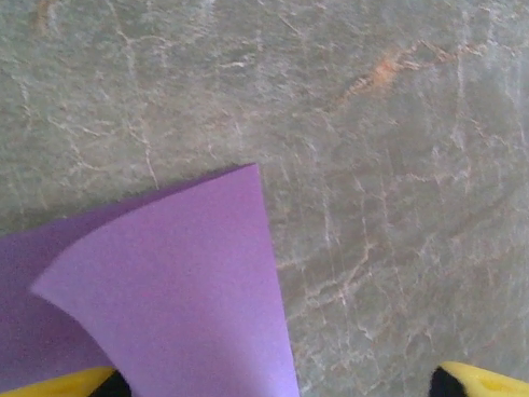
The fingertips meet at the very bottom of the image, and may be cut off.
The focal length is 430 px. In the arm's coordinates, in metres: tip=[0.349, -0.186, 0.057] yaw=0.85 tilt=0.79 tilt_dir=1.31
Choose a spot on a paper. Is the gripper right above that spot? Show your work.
Paper: pixel (162, 278)
Where the gripper would land: (188, 337)
Error right in the image ≈ -0.007 m
Error up in the image ≈ 0.019 m
Image right, in the arm's axes = (cos(yaw), sin(yaw)) = (cos(0.85), sin(0.85)) = (0.660, 0.751)
Image up, in the arm's axes = (-sin(yaw), cos(yaw)) = (-0.751, 0.660)
Move = error right · image right + error up · image up = -0.007 · (0.660, 0.751) + 0.019 · (-0.751, 0.660) = (-0.019, 0.007) m
Target = tip + move = (0.349, -0.186) + (-0.019, 0.007) = (0.330, -0.179) m
Length of the move = √((-0.019)² + 0.007²) = 0.02025 m
Lined up (within 0.02 m)? 0.02025 ≥ 0.02, so no
